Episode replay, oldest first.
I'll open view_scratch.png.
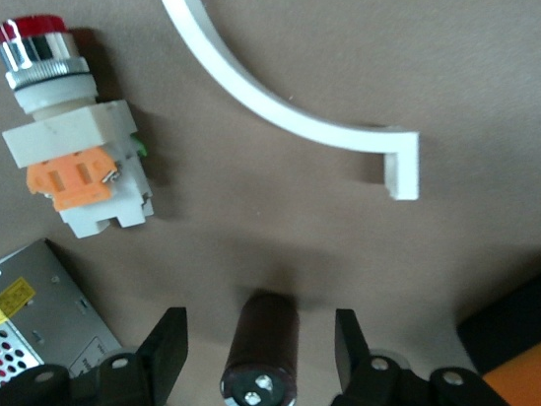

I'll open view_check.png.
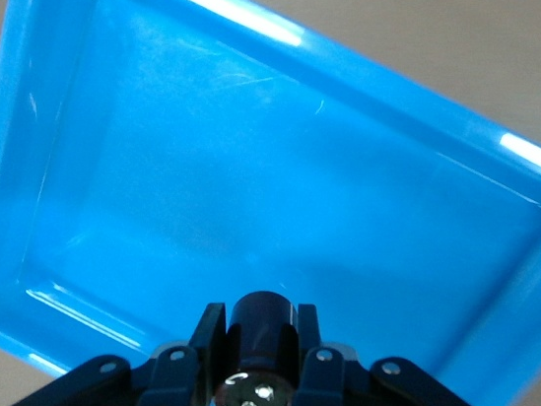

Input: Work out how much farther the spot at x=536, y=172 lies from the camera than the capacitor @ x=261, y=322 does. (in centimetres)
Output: Just about 2.2 cm.
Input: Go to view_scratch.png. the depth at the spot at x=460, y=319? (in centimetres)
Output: I'd say 17.7 cm.
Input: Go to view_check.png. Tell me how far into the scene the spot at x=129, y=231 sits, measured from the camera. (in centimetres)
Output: Looks like 24.9 cm.
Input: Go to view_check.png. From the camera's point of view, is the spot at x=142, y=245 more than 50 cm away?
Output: No
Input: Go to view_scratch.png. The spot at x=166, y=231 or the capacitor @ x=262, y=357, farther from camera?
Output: It would be the spot at x=166, y=231.
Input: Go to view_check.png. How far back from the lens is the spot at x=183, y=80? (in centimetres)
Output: Approximately 21.4 cm.
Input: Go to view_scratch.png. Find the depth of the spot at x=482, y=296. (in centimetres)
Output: It's about 17.1 cm away.
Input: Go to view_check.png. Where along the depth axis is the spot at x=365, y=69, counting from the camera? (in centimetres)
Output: 16.6 cm from the camera.
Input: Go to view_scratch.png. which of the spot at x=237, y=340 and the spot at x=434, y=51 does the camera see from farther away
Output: It would be the spot at x=237, y=340.
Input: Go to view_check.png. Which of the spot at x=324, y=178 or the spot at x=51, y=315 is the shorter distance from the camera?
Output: The spot at x=324, y=178.
